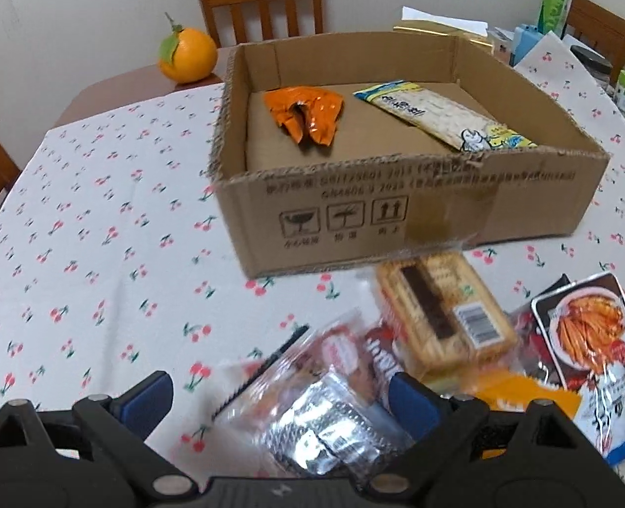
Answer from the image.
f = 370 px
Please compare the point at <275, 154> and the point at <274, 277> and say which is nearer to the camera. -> the point at <274, 277>
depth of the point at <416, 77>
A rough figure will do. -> 380mm
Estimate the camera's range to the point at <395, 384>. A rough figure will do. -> 129mm
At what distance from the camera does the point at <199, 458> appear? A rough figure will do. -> 156mm
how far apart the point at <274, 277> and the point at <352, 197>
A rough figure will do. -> 75mm
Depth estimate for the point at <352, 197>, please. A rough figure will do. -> 184mm
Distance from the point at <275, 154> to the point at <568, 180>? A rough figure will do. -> 215mm
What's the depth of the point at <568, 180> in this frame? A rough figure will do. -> 191mm
